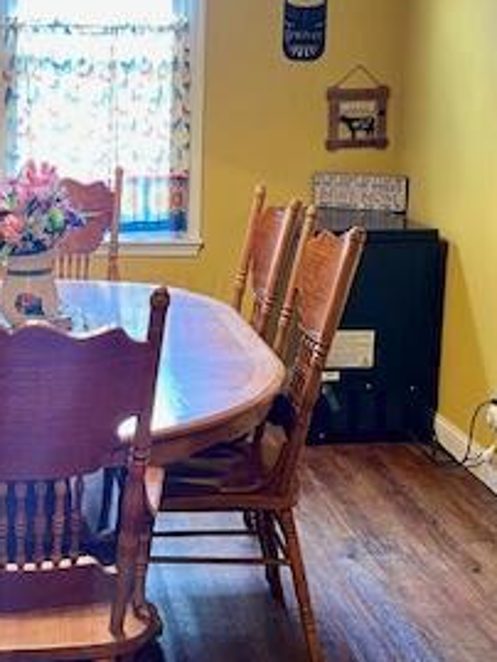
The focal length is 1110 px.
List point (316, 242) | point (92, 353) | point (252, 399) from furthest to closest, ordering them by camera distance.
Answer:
point (316, 242)
point (252, 399)
point (92, 353)

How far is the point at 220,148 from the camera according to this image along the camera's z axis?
4.58m

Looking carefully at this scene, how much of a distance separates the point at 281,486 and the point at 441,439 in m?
1.92

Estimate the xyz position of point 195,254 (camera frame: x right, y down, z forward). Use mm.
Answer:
(-224, -320, 4630)

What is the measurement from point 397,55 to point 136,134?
3.73 ft

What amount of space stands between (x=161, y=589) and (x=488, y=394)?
1480 millimetres

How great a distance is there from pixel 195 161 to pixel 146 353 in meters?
3.00

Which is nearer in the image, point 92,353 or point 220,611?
point 92,353

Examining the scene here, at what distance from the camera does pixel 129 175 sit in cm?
453

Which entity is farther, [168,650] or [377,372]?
[377,372]

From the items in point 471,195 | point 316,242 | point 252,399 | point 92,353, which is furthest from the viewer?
point 471,195

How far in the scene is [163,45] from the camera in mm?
4441

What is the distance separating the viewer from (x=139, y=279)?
4590 millimetres

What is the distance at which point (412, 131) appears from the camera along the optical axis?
15.0 ft

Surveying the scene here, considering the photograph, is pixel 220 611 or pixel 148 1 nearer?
pixel 220 611

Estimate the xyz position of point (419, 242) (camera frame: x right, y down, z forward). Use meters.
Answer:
(0.64, -0.34, 4.23)

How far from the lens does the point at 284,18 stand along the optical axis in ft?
14.8

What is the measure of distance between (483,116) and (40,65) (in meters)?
1.73

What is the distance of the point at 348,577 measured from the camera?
3134mm

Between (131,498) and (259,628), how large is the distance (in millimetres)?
1152

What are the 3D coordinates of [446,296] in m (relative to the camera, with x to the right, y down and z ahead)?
(0.74, -0.13, 4.26)

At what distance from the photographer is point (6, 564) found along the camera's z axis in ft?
6.04

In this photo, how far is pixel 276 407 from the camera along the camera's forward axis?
293 cm
